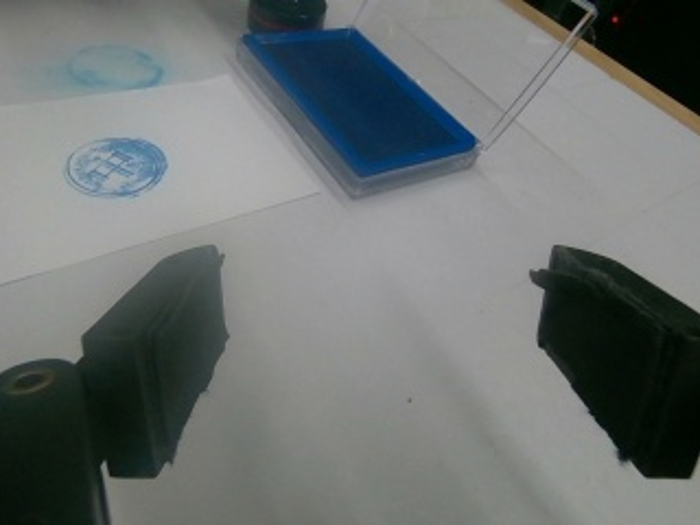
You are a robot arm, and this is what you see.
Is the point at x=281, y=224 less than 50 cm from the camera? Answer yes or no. yes
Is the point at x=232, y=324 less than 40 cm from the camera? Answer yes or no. yes
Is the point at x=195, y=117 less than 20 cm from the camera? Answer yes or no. no
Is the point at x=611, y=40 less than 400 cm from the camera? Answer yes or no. yes
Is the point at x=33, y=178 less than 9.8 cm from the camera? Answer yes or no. no
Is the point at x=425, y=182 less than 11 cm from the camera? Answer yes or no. no
